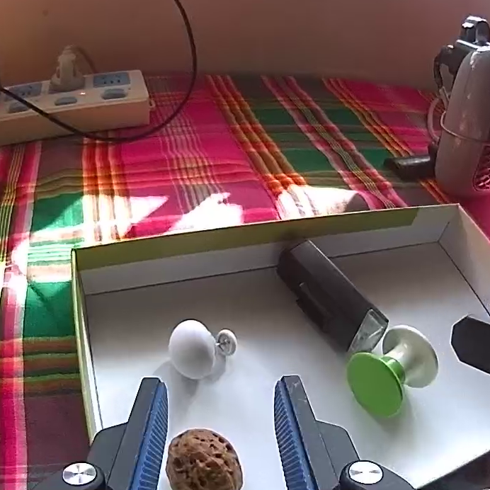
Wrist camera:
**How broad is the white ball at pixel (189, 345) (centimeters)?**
2.1 centimetres

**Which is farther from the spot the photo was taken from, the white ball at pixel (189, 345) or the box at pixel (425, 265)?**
The box

